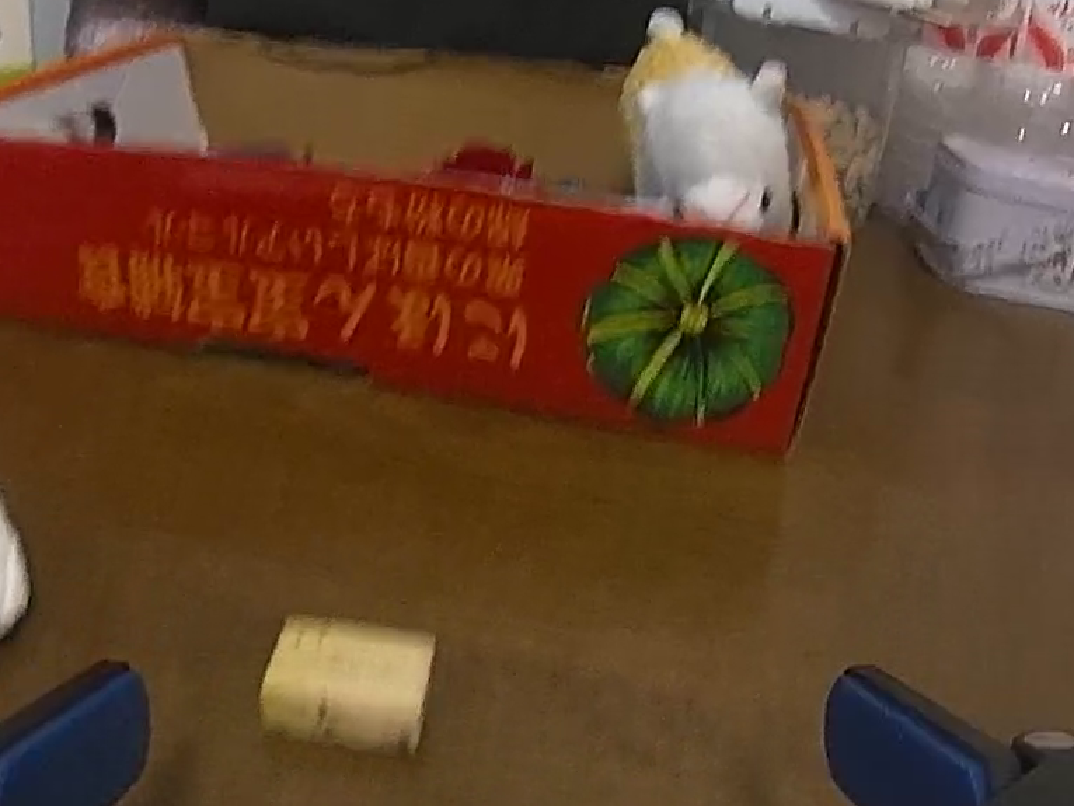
(1) The pale yellow block near (x=335, y=684) width, in inches?
Solution: ~1.2 inches
